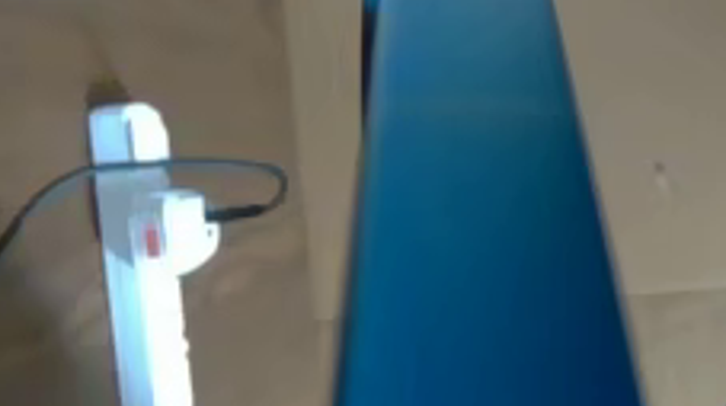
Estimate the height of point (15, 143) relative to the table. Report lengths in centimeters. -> 0.0 centimetres
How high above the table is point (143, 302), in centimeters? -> 2.1 centimetres
